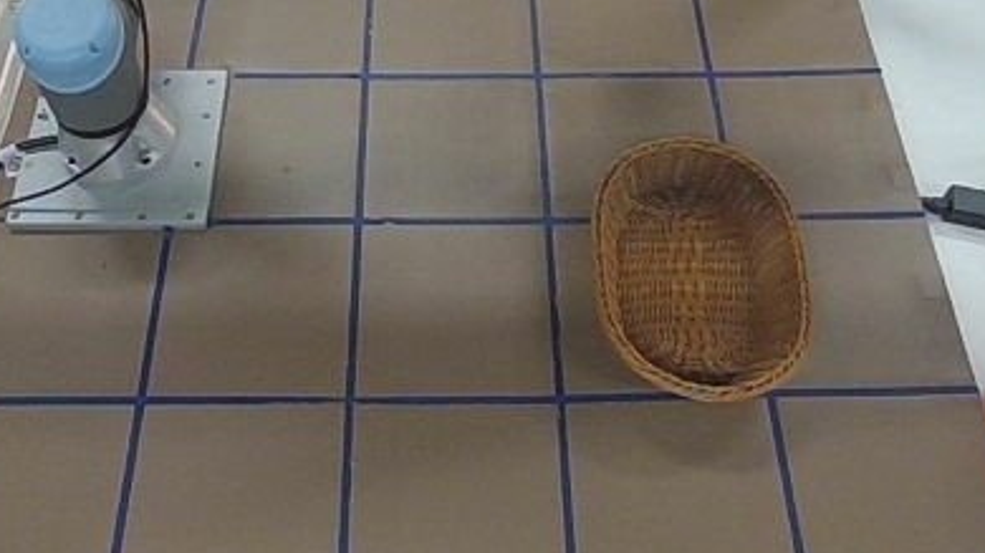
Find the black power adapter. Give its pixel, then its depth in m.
(971, 208), 1.254 m
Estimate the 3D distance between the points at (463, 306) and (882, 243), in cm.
52.8
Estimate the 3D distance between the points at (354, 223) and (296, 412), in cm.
25.9
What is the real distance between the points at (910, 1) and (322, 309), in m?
1.055
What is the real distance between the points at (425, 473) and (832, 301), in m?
0.529
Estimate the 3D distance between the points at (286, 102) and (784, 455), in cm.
77.6
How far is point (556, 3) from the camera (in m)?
1.370
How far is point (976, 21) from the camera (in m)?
1.449
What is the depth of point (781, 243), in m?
1.096
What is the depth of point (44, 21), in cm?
103.0
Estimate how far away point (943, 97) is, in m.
1.378
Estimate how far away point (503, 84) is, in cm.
129.6
